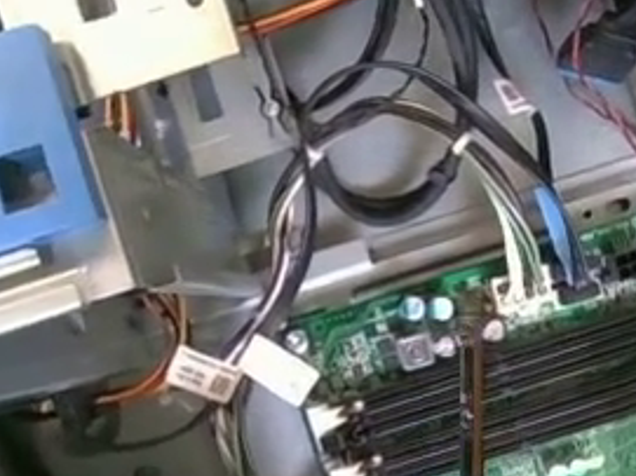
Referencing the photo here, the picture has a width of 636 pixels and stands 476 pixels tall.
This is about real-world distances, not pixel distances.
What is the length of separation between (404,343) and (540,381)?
0.049 m

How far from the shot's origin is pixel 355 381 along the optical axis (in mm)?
326

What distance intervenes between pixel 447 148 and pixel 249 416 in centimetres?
12.0

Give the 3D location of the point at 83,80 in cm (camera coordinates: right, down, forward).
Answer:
(-4.5, -3.0, 19.2)

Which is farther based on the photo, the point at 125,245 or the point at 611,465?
the point at 611,465

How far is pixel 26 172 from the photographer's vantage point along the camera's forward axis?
0.187 m

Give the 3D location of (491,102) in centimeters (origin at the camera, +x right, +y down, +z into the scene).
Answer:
(6.2, -4.8, 33.7)

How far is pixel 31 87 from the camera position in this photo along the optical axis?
18.3 cm

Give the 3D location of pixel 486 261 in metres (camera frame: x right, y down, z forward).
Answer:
(0.059, 0.008, 0.324)

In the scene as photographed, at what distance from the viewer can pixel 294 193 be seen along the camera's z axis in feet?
0.995

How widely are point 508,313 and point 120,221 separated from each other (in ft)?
0.541

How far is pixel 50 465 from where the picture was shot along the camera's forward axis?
0.344 m

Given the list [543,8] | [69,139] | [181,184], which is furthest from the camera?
[543,8]

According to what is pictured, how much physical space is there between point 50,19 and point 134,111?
0.049 meters

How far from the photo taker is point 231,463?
0.325 meters

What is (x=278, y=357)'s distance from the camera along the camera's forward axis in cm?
29.9

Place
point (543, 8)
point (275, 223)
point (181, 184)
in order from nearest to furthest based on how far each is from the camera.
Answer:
1. point (181, 184)
2. point (275, 223)
3. point (543, 8)

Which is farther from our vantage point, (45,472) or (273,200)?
(45,472)

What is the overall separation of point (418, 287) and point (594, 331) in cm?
6.3

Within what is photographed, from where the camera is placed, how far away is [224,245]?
11.23 inches

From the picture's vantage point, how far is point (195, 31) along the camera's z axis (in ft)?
0.624

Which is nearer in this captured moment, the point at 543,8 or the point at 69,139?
the point at 69,139

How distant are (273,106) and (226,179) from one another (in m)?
0.057
